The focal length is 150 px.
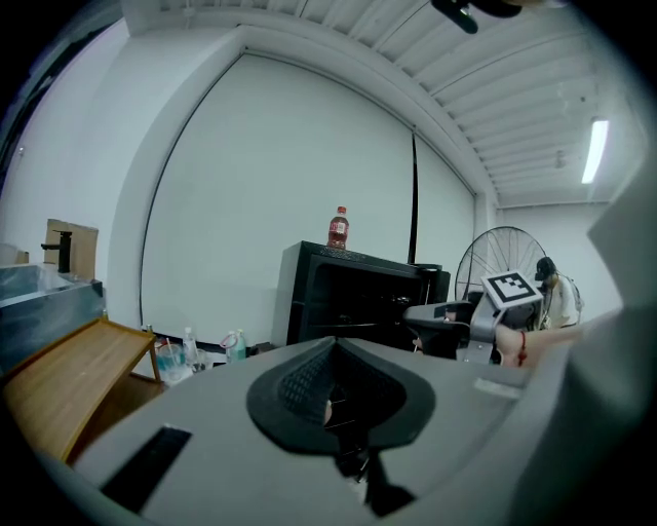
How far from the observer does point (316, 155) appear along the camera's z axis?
0.84 meters

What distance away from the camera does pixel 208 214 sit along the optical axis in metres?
0.62

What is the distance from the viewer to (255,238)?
72.0cm

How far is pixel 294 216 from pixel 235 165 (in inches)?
16.50

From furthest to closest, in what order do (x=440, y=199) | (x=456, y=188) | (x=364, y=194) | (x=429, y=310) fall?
(x=456, y=188), (x=440, y=199), (x=364, y=194), (x=429, y=310)

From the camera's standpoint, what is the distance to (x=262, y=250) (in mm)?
736

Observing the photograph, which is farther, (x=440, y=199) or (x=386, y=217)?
(x=440, y=199)

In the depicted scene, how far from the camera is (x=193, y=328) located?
0.59 meters

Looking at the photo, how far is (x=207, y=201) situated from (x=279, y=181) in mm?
384

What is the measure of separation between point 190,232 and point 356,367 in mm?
880

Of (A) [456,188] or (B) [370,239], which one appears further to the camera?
(A) [456,188]

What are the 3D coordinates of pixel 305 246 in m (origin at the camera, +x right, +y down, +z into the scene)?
(-0.045, -0.029, 0.271)

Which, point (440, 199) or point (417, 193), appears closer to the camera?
point (417, 193)

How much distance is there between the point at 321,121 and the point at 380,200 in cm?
69.6

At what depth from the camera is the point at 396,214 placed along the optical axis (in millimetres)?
1123

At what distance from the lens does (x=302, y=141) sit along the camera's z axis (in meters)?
0.80

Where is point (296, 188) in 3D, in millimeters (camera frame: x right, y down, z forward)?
(-190, -407, 795)

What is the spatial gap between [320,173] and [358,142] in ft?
1.49

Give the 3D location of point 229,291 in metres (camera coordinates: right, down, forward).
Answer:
(-0.495, 0.142, 0.673)

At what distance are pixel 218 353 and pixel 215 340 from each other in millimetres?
132

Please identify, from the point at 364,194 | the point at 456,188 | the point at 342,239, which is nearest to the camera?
the point at 342,239

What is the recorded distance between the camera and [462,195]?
181.5 cm

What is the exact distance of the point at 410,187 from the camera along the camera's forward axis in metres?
1.20
